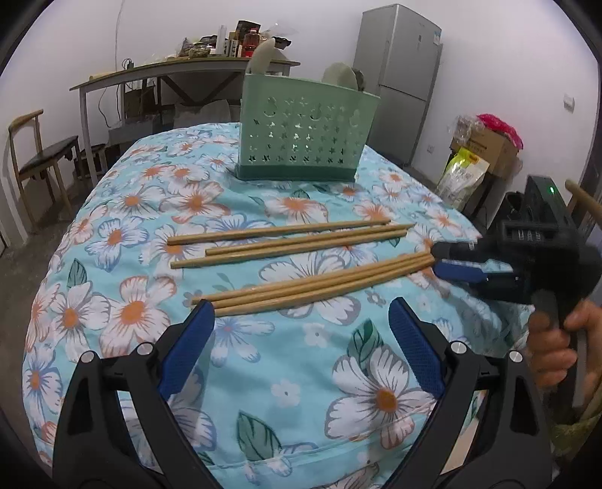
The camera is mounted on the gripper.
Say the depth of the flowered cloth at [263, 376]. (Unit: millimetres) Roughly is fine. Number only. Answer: 111
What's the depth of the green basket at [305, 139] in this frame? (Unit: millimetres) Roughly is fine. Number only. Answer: 288
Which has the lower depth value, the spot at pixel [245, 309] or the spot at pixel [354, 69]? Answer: spot at pixel [245, 309]
